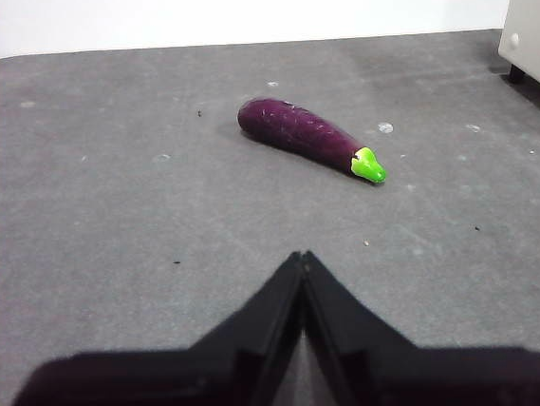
From the jaws, how far left or right is the eggplant near (278, 123)?
Answer: Left: 0.9 in
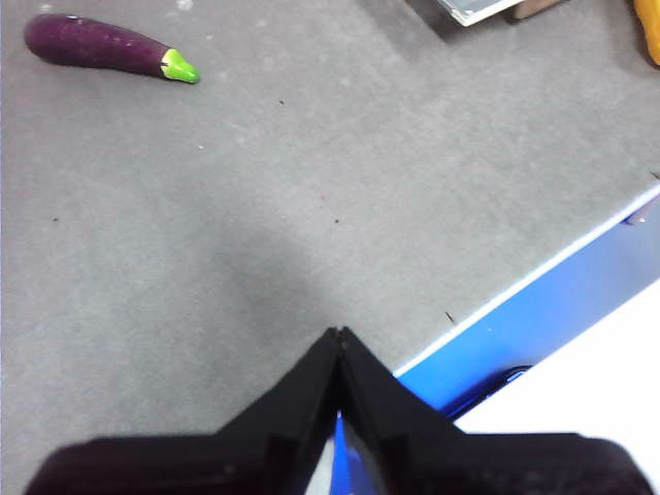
From the jaws, how far left or right is the eggplant near (63, 38)?
Answer: Left: 9.8 in
